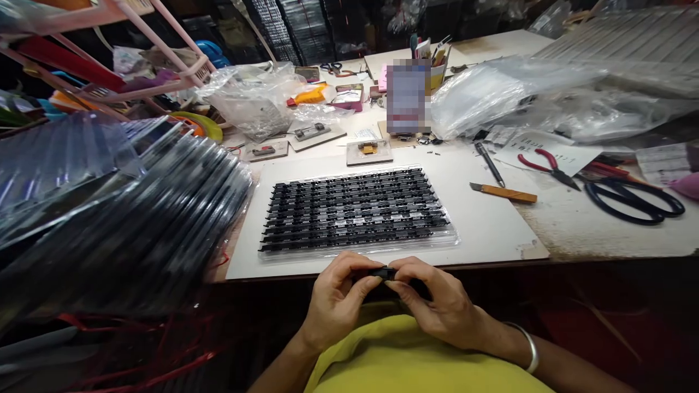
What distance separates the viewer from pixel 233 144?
51.7 cm

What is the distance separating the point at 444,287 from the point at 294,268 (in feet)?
0.716

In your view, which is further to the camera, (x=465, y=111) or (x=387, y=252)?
(x=465, y=111)

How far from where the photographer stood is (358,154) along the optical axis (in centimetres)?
40.5

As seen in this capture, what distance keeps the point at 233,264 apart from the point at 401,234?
29.3 centimetres

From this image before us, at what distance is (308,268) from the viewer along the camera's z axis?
0.269 m

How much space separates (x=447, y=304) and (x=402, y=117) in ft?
1.600

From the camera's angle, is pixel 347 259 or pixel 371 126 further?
pixel 371 126

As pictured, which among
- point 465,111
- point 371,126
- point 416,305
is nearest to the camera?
point 416,305

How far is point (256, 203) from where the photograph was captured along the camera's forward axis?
35.2cm

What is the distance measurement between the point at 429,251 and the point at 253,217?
1.074 ft

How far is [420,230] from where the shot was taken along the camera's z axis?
26.3 centimetres

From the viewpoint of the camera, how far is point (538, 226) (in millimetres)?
272

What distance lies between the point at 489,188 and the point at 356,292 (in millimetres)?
315

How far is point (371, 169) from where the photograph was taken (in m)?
0.361

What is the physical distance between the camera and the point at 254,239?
11.89 inches

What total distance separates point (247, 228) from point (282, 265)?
4.78 inches

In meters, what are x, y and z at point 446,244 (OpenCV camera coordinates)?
(0.139, 0.101, 0.265)

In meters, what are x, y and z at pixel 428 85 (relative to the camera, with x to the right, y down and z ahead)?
(0.144, -0.292, 0.339)

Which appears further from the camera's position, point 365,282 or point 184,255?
point 184,255

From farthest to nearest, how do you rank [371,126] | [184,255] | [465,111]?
[371,126] → [465,111] → [184,255]

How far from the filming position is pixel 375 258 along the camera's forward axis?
0.268 m

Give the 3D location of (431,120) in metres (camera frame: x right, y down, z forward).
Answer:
(0.185, -0.246, 0.420)
